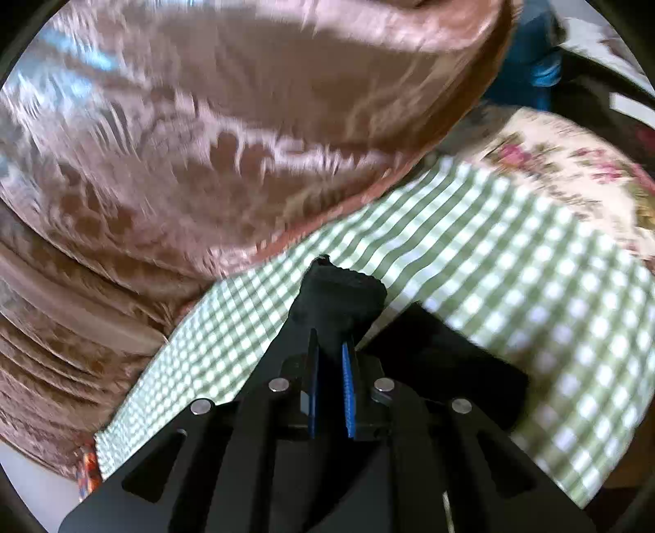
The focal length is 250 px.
Not the pixel distance, the real one: how far is the spot at (271, 245) from the spot at (428, 241)? [metres] Format: JSON -> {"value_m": 0.233}
Not the pixel distance, the real one: how far is the spot at (466, 281) from the spot at (211, 340)? [metres] Format: JSON -> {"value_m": 0.357}
Not the pixel distance, the real one: how far is the spot at (190, 89) from the spot at (397, 83)? [metres] Format: JSON -> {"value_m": 0.219}
